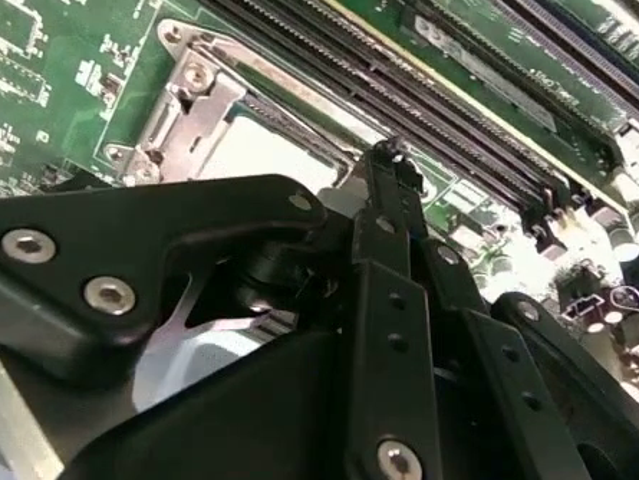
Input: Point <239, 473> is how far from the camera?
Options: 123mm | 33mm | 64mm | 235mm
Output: 64mm
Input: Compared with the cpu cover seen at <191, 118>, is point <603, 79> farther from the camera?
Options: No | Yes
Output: No
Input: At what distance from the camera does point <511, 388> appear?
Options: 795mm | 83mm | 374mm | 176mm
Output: 83mm
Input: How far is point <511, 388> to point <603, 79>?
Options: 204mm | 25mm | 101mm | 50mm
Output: 101mm
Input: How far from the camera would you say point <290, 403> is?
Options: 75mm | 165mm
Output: 75mm
